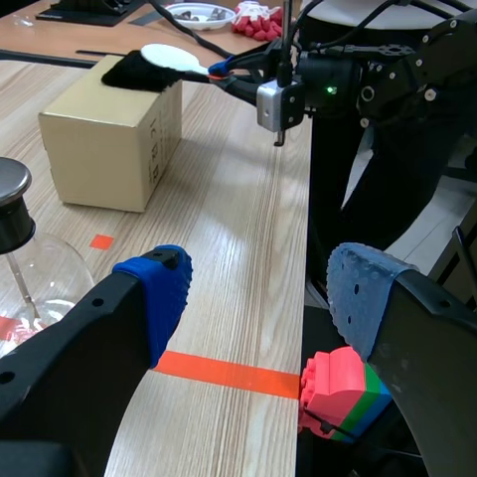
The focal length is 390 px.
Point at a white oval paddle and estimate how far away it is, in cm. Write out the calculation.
Pixel: (171, 58)
Endpoints: (140, 51), (200, 64)
Apparent size = sqrt((200 - 140)^2 + (64 - 51)^2) = 61 px
Actual size ≈ 7.2 cm
Distance = focal length * actual size / apparent size = 390 * 7.2 / 61 = 46.0 cm
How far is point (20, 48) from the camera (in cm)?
76.5
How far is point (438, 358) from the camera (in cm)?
8.9
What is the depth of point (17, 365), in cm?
7.5
